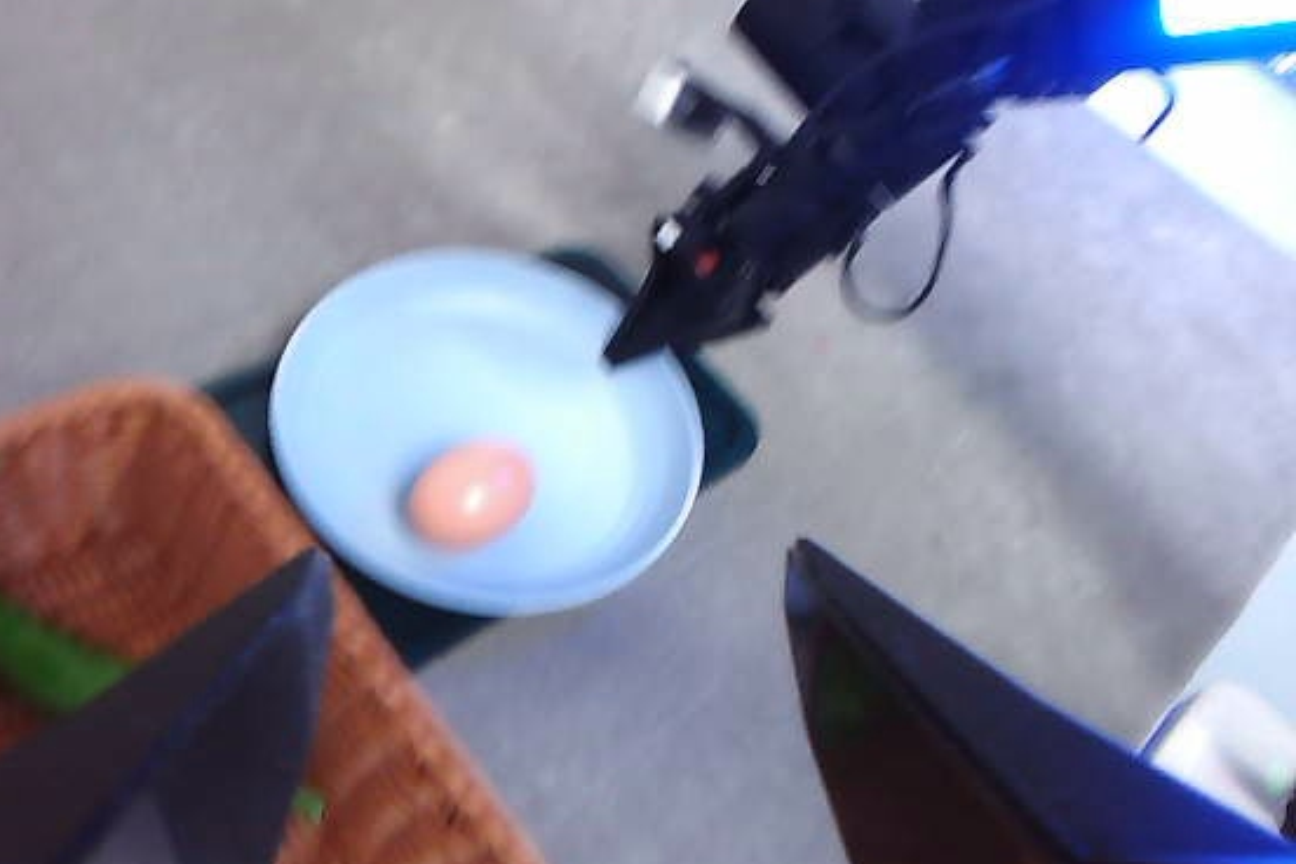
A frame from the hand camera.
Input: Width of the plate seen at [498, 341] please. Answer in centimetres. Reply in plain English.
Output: The width of the plate seen at [498, 341] is 20.7 centimetres.
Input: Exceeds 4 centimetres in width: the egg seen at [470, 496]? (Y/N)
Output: Y.
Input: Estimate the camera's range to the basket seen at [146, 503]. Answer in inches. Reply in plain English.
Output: The basket seen at [146, 503] appears at a camera distance of 17.1 inches.
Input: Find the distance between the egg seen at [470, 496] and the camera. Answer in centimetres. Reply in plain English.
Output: Seen from the camera, the egg seen at [470, 496] lies at a depth of 46.8 centimetres.
